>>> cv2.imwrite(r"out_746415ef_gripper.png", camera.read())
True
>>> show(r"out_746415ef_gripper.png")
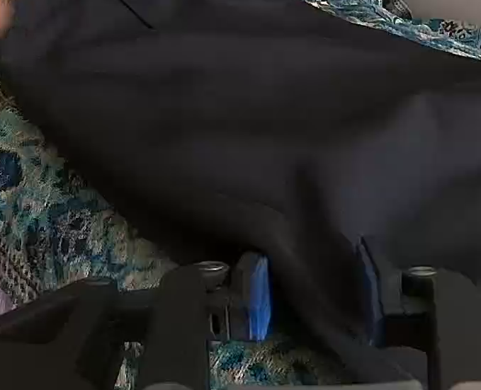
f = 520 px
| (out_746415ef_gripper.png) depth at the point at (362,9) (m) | 0.53 |
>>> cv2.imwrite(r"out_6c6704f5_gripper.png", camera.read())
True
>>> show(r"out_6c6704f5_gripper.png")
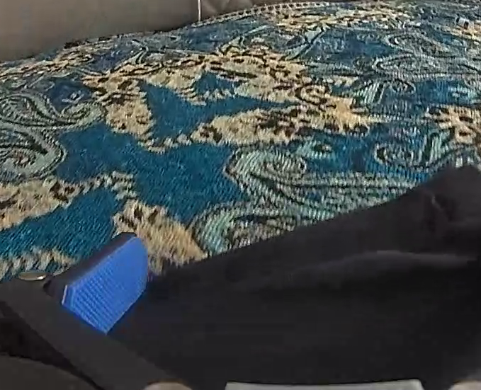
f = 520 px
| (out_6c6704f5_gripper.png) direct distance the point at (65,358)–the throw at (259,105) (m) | 0.18 |
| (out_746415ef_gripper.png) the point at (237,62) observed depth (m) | 0.28 |
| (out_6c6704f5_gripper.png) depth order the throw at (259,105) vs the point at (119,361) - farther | throw at (259,105) |
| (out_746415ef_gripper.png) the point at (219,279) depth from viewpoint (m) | 0.10 |
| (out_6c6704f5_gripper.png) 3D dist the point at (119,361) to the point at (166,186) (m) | 0.12 |
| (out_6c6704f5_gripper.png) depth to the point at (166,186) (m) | 0.19 |
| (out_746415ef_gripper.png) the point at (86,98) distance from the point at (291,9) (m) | 0.17 |
